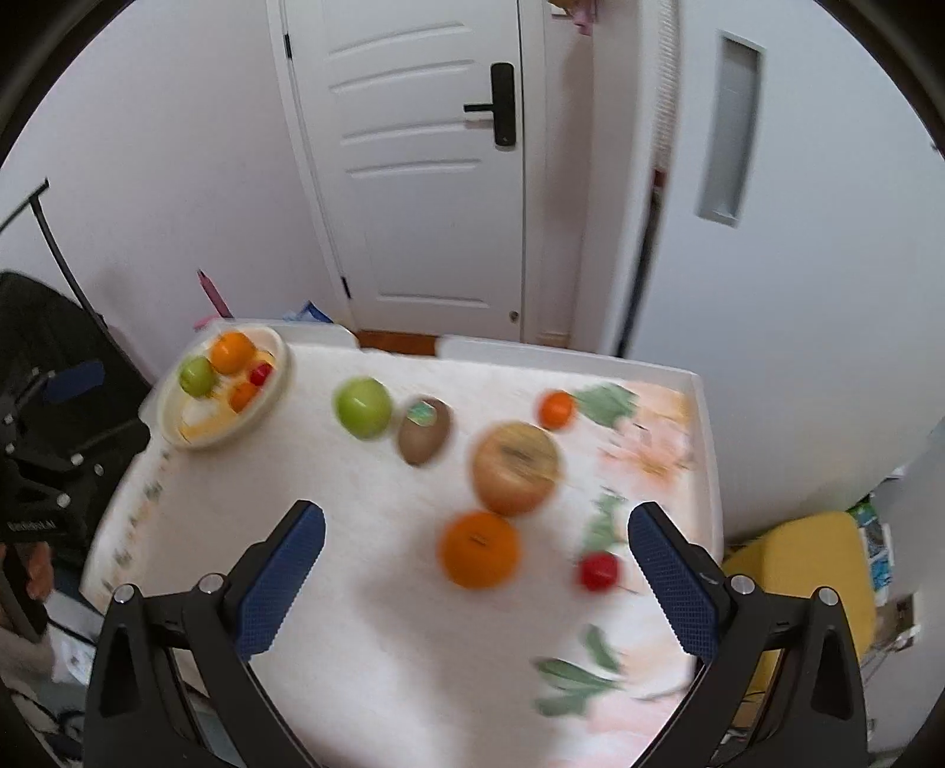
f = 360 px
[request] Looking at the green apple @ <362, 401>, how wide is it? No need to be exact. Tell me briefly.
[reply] Just about 6 cm.
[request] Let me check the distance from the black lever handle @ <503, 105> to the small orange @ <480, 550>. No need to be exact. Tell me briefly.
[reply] approx 108 cm
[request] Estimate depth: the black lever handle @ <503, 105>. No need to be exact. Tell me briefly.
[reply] Maybe 76 cm.
